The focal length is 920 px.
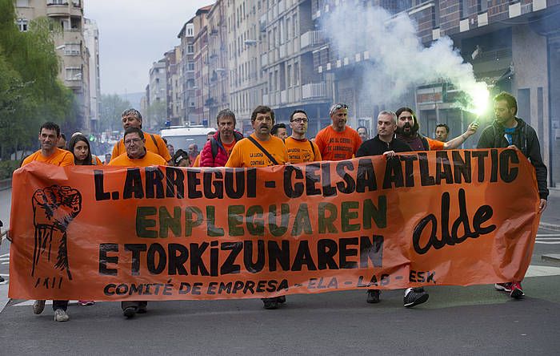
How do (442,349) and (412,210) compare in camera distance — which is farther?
(412,210)

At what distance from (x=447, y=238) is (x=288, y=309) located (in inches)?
63.0

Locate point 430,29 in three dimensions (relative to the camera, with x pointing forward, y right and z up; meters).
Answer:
(29.25, 4.79, 4.74)

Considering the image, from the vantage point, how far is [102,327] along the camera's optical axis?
7.58 m

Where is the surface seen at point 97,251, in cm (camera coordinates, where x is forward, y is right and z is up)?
(820, -164, -65)

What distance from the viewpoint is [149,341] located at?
22.8 ft

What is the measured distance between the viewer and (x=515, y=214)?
8500mm

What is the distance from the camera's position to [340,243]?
836 cm

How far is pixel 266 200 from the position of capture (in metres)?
8.42

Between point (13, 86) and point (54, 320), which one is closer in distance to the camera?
point (54, 320)

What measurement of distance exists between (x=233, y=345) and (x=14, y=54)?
41369mm

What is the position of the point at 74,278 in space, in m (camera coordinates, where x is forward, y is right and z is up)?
(8.12, -1.83, -0.89)

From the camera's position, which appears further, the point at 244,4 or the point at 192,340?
the point at 244,4

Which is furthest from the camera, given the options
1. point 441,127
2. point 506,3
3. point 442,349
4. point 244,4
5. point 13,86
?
point 244,4

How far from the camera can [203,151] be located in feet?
33.8

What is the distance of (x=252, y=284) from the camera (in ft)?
26.8

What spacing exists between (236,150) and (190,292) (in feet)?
4.84

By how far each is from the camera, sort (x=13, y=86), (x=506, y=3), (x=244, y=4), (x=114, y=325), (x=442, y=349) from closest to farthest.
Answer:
(x=442, y=349) < (x=114, y=325) < (x=506, y=3) < (x=13, y=86) < (x=244, y=4)

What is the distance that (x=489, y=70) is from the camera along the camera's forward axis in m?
26.8

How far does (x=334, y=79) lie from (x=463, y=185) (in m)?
37.4

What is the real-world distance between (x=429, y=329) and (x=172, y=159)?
5.99m

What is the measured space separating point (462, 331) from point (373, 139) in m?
2.45

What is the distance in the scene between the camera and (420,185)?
8.52 metres
